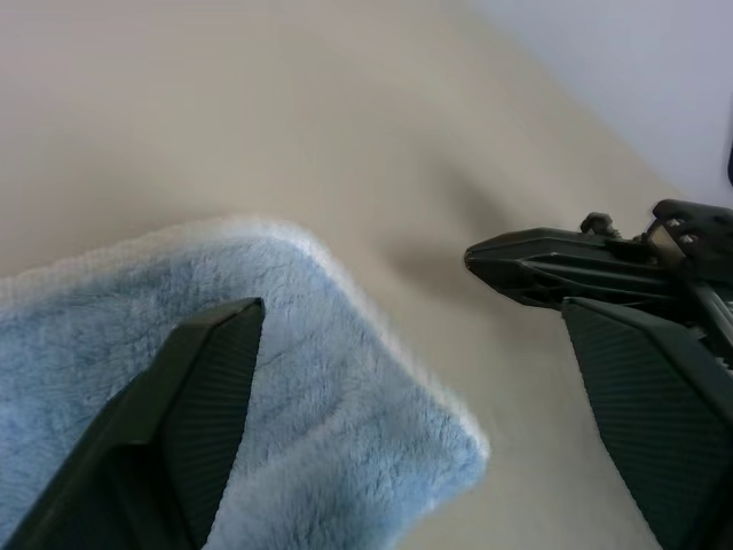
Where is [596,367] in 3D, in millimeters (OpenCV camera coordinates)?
(46, 18, 89)

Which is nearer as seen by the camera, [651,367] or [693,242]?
[651,367]

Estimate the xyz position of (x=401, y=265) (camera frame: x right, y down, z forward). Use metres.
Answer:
(0.016, -0.005, 0.212)

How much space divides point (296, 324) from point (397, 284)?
0.064 metres

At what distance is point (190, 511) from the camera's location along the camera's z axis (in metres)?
0.065

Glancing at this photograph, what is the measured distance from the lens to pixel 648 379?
7.2 cm

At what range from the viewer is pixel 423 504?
5.37 inches

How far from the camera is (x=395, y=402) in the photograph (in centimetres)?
14.8

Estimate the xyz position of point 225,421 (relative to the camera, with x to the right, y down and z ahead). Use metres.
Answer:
(-0.024, 0.025, 0.076)

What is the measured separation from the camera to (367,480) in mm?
130

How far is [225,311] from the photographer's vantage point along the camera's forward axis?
0.087 m

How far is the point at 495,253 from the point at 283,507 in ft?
0.385

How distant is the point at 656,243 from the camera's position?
0.599ft

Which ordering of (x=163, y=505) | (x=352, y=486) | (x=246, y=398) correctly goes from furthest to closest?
(x=352, y=486)
(x=246, y=398)
(x=163, y=505)

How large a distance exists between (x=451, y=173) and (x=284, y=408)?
19.7 centimetres

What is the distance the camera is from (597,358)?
8.9 centimetres

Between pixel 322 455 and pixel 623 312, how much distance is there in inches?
3.46

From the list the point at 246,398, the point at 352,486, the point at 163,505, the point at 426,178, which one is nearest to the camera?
the point at 163,505

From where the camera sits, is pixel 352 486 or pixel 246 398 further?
pixel 352 486

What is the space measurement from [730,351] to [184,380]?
0.171 m

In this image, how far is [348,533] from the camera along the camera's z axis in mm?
121

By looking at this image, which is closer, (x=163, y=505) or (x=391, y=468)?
(x=163, y=505)

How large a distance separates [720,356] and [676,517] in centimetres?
11.6
